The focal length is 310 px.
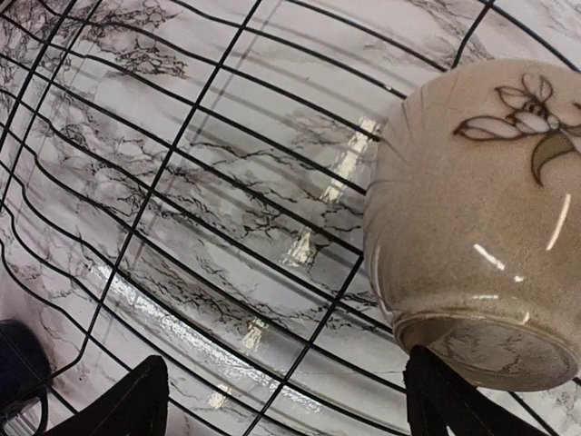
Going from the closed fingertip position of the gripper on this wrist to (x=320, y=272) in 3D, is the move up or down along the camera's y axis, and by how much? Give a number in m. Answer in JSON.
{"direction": "up", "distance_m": 0.021}

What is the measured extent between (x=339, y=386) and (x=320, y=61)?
195 mm

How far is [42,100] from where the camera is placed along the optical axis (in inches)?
7.87

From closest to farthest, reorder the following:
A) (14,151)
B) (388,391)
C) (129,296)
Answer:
(388,391) < (129,296) < (14,151)

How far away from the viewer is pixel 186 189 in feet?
0.595

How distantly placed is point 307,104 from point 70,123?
0.594ft

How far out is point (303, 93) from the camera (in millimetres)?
172

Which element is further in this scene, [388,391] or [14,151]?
[14,151]

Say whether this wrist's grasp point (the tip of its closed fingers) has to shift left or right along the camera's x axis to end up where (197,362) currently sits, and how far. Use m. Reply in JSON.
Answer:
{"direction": "left", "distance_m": 0.056}

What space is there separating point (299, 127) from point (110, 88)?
14.3cm

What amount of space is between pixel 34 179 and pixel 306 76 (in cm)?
22.8

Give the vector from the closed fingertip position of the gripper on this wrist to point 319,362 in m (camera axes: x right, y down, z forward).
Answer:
(0.020, 0.034, 0.076)

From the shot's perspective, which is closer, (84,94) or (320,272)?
(320,272)

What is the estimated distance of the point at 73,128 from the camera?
197mm

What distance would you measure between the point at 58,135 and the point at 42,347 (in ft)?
0.599

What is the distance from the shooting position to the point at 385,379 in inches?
6.43

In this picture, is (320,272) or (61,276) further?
(61,276)

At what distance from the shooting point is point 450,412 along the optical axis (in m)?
0.062

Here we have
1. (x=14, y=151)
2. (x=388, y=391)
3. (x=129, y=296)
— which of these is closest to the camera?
(x=388, y=391)

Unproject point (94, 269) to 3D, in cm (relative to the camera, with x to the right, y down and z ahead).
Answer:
(-13.3, 3.8, 19.2)

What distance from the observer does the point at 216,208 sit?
178 mm

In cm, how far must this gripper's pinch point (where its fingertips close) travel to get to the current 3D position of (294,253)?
8.4

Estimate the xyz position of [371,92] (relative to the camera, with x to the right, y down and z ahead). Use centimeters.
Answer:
(5.1, -7.1, 16.6)

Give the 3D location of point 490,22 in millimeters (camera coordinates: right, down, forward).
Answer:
(142, -132, 153)

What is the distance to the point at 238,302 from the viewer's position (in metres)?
0.169

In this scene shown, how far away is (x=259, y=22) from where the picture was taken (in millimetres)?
176

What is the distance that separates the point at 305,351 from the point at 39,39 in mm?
360
